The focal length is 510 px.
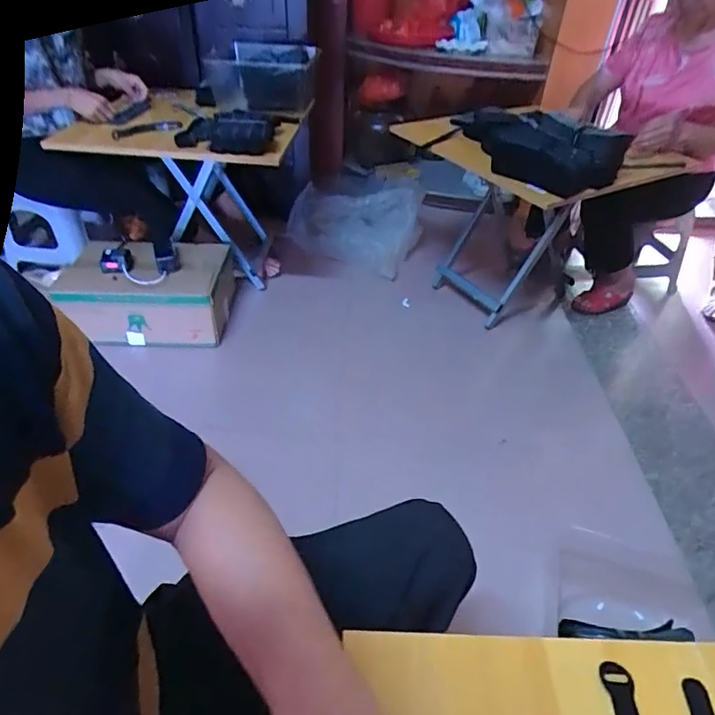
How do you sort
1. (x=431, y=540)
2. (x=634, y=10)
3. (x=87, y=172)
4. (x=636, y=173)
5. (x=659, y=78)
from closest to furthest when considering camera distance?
1. (x=431, y=540)
2. (x=636, y=173)
3. (x=659, y=78)
4. (x=87, y=172)
5. (x=634, y=10)

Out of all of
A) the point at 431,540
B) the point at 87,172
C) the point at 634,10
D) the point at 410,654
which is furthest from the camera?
the point at 634,10

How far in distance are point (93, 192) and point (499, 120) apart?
1233mm

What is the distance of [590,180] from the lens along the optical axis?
1.180 meters

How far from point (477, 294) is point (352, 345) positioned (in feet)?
1.466

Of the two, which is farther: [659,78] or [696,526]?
[659,78]

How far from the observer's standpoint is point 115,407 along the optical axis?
0.340 metres

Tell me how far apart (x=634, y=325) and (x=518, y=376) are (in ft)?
1.561

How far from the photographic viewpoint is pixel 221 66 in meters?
1.535

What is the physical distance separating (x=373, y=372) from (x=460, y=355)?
29.2 centimetres

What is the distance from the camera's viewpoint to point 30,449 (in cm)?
26.7

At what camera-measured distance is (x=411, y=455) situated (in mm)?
1626

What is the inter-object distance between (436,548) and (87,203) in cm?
159.0

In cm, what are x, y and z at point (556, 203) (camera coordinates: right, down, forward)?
(43.5, -33.5, 111.9)

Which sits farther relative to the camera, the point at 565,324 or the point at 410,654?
the point at 565,324

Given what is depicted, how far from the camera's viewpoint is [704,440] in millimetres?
1276

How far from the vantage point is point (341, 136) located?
93.25 inches

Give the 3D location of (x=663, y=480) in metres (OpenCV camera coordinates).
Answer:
(0.704, 0.283, 1.181)

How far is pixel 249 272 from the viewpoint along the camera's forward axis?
161.6cm

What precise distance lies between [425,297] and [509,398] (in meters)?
0.419

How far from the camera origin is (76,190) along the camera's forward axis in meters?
1.619

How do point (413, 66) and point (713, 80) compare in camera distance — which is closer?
point (713, 80)

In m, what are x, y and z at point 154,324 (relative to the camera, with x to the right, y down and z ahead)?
(-0.564, -0.092, 1.426)
